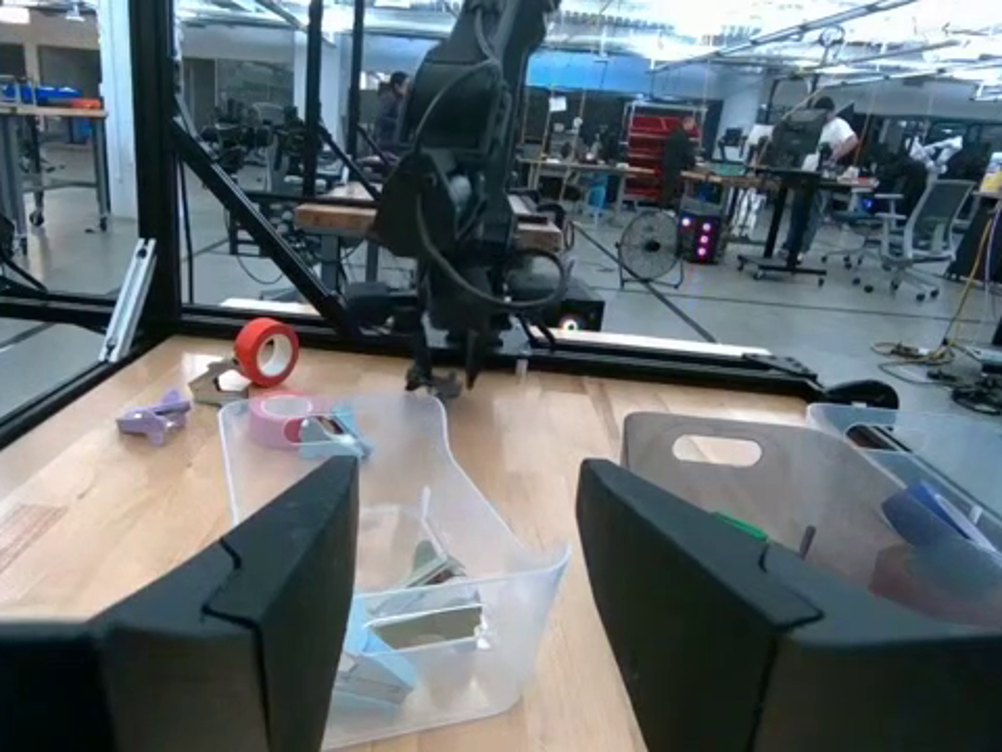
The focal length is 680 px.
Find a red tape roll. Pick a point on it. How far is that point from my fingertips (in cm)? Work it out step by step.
Where the fingertips would meet: at (477, 492), depth ≈ 10.9 cm
Red tape roll: at (270, 341), depth ≈ 69.0 cm
Ahead = object depth − fingertip depth = 69.0 − 10.9 = 58.1 cm
Right of the fingertips ≈ -15.4 cm
Down from the fingertips ≈ -5.5 cm
Total distance = √(ahead² + right² + down²) = √(58.1² + (-15.4)² + (-5.5)²) = 60.4 cm
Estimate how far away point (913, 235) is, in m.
4.405
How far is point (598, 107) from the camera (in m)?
4.610
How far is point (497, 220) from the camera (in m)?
0.556
